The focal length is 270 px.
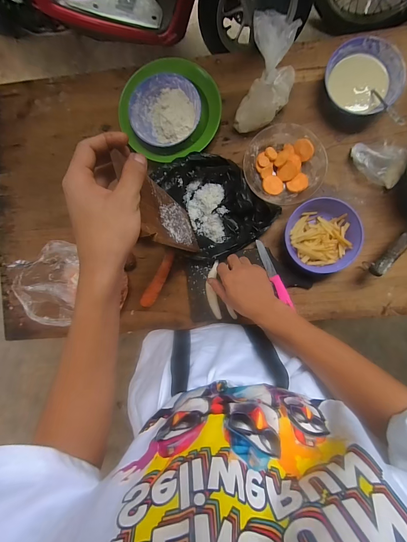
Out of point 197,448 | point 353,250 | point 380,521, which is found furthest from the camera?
point 353,250

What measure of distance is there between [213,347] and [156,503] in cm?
27.6

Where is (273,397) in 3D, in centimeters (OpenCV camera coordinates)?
(6.9, 12.5, 26.3)

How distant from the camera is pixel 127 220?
0.241m

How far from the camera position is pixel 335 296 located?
1.920 feet

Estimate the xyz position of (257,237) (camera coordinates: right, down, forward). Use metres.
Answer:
(0.117, -0.073, 0.576)

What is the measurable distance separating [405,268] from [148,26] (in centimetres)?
150.6

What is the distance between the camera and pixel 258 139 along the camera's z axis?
0.565m

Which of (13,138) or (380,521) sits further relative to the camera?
(13,138)

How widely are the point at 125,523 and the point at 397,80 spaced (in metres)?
0.817

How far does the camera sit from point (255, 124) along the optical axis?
0.572m

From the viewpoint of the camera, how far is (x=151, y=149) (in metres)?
0.595

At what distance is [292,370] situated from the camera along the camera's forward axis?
0.390 meters

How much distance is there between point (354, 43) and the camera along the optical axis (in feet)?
1.859

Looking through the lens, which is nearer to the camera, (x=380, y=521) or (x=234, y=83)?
(x=380, y=521)

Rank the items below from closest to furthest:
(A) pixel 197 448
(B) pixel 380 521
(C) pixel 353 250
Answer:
(B) pixel 380 521 → (A) pixel 197 448 → (C) pixel 353 250

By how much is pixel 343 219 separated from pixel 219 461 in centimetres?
53.4

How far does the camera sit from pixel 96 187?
24.6 cm

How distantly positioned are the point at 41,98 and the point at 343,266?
0.795m

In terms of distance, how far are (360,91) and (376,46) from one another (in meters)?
0.089

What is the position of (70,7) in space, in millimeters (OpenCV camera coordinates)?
(-609, -1206, 1220)

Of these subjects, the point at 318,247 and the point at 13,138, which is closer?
the point at 318,247

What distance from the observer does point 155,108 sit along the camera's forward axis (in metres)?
0.624
